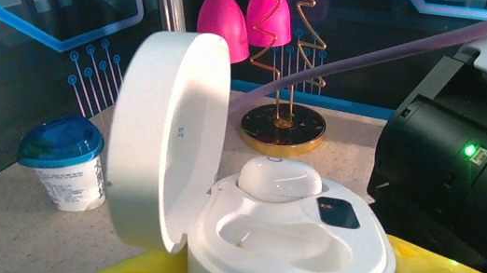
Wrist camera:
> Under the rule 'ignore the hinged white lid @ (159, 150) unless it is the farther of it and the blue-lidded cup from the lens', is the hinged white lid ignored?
yes
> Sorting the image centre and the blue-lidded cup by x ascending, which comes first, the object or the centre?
the object
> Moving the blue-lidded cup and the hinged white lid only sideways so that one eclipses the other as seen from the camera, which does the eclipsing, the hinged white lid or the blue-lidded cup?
the hinged white lid
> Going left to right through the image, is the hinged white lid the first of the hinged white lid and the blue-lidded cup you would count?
no
